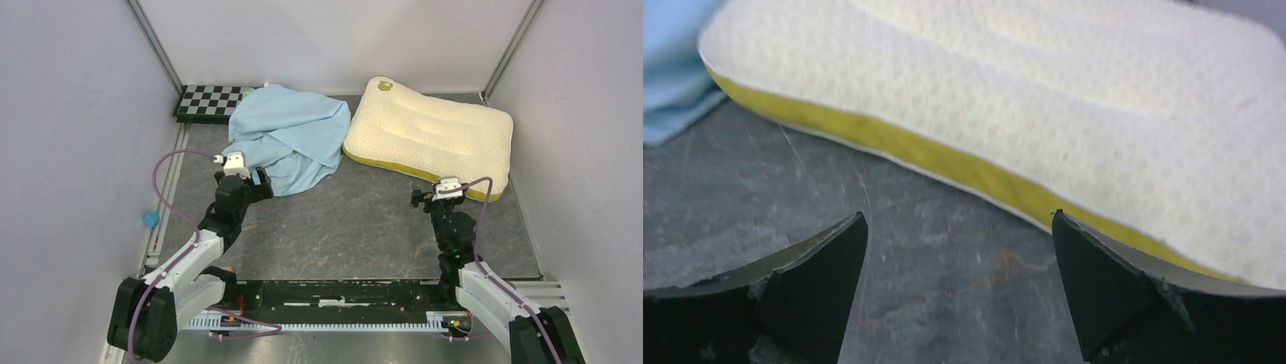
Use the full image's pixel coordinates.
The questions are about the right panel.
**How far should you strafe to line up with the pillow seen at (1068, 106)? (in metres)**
0.083 meters right to line up with the pillow seen at (1068, 106).

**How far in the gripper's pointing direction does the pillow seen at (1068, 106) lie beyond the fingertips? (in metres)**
Roughly 0.123 meters.

